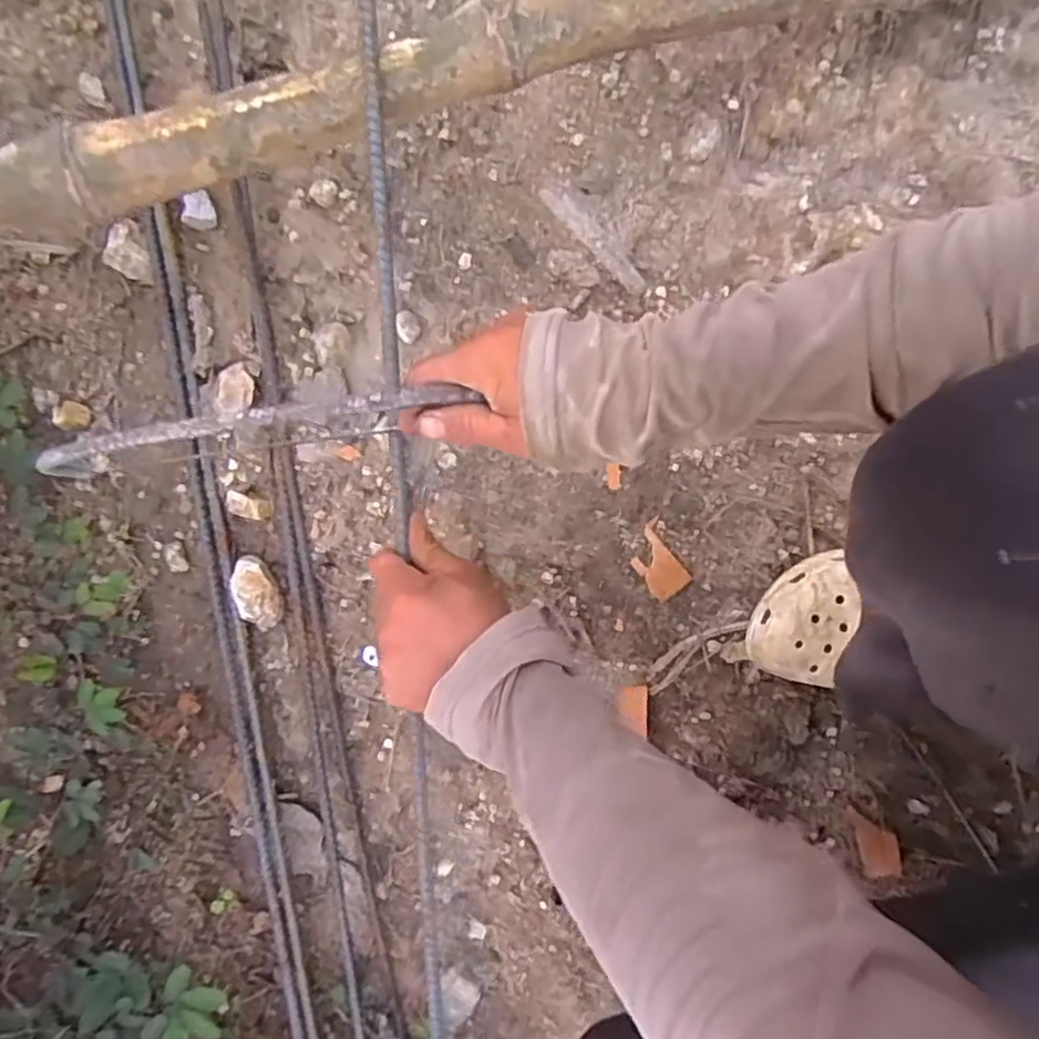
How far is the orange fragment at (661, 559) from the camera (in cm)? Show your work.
Endpoints: (644, 526), (684, 589)
Physical size: about 6.1 cm
Size in pixels = sqrt((684 - 644)^2 + (589 - 526)^2) = 75 px
Focal length: about 730 px
Depth = focal length * physical size / size in pixels = 730 * 6.1 / 75 = 59.4 cm
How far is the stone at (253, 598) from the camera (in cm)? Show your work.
Endpoints: (241, 557), (270, 629)
Physical size: about 6.4 cm
Size in pixels = sqrt((270 - 241)^2 + (629 - 557)^2) = 78 px
Depth = focal length * physical size / size in pixels = 730 * 6.4 / 78 = 59.9 cm
